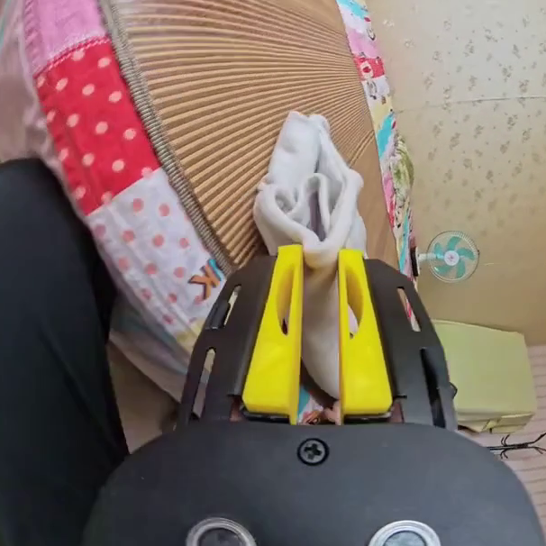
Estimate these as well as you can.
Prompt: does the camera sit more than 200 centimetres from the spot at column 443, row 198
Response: no

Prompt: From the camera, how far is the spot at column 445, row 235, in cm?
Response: roughly 134.1 centimetres

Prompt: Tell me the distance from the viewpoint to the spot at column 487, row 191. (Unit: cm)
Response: roughly 113.2 centimetres

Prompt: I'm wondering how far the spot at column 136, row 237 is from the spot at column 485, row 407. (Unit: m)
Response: roughly 2.307 metres

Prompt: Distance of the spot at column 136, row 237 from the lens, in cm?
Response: roughly 15.9 centimetres

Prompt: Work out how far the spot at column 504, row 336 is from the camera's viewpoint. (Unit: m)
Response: roughly 1.611 metres

